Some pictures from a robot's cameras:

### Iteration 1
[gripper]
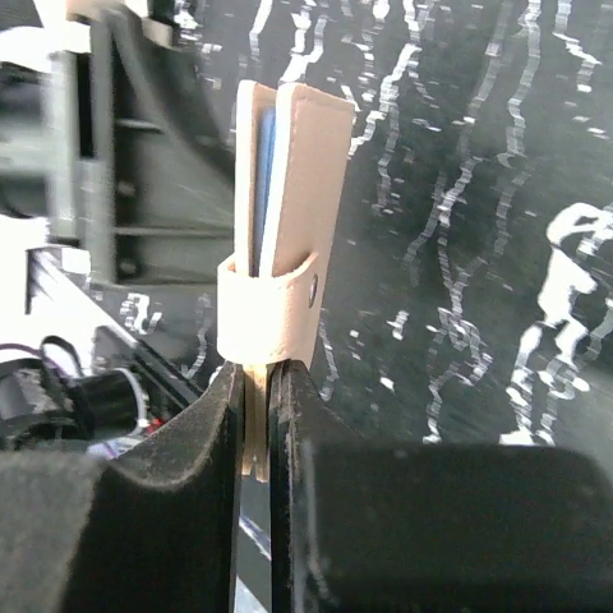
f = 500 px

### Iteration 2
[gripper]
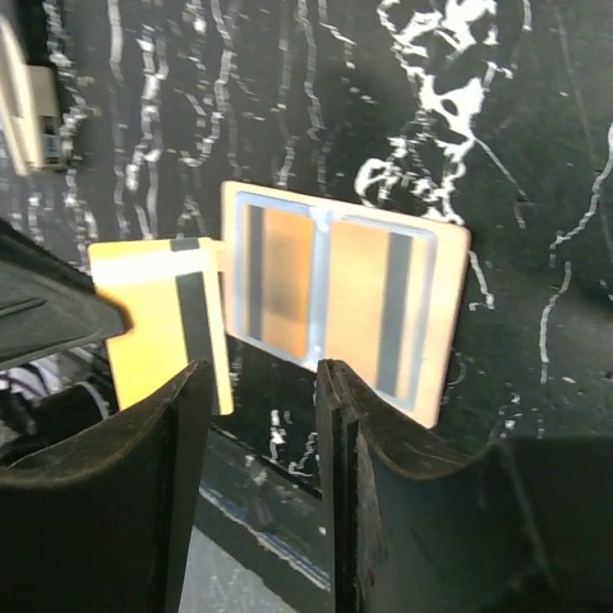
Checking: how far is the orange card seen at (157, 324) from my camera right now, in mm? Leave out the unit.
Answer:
218

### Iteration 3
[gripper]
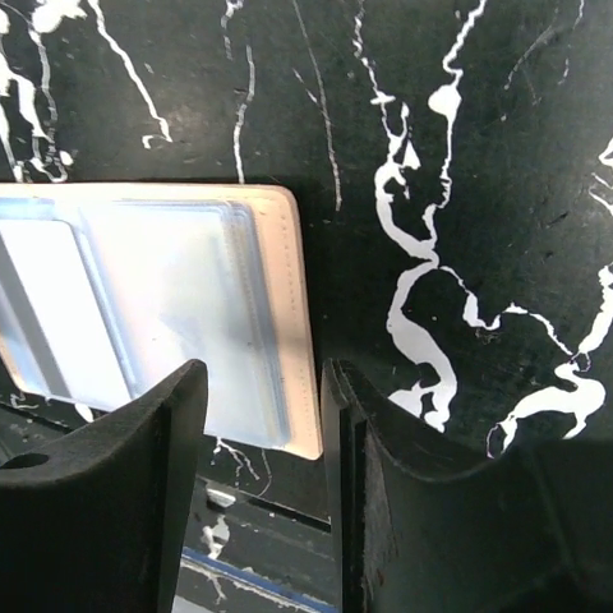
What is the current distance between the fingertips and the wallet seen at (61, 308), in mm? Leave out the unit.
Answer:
97

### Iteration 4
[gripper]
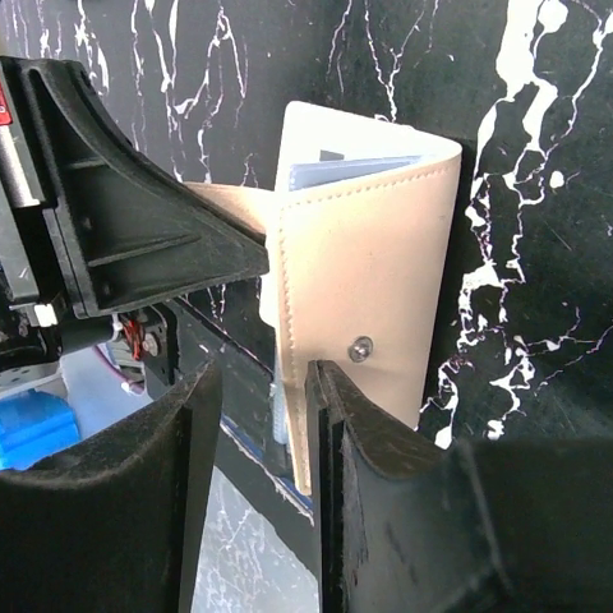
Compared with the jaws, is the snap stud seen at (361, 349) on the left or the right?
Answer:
right
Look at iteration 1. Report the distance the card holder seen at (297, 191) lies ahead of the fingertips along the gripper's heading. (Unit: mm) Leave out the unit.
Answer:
19
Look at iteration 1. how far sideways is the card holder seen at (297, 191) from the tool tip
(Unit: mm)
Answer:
right 10
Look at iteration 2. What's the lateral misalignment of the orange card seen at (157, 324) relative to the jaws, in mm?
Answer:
left 49
